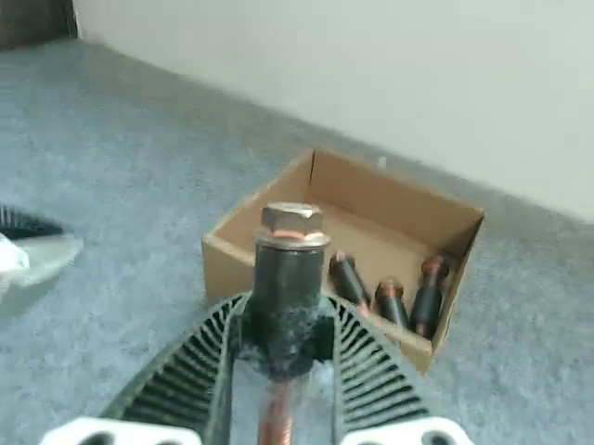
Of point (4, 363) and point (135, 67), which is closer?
point (4, 363)

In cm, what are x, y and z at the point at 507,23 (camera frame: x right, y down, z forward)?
(17.8, -17.8, 37.5)

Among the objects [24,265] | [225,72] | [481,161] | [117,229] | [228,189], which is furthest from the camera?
[225,72]

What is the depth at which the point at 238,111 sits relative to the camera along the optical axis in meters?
0.537

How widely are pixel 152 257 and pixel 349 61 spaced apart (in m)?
0.303

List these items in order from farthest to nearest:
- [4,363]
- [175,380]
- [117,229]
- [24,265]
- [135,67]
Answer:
[135,67], [117,229], [4,363], [24,265], [175,380]

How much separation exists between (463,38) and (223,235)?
0.981 ft

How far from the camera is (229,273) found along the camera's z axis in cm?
26.8

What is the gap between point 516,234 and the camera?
0.392 meters

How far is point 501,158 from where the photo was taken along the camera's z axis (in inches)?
17.09

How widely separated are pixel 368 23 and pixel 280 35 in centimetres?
11.3

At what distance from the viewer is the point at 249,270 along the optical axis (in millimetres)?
256

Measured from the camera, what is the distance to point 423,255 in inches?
13.79

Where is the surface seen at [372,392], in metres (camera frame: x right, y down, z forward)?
(0.013, 0.035, 0.086)

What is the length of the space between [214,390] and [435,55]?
415mm

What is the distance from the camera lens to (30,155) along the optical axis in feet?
1.335

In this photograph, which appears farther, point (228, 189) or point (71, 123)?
point (71, 123)

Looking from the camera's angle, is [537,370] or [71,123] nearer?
[537,370]

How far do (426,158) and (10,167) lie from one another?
0.420m

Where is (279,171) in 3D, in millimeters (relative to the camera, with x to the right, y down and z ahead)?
(-29, -54, 435)

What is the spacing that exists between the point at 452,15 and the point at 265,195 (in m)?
0.253

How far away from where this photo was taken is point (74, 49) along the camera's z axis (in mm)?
641

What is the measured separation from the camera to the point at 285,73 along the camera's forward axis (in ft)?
1.702
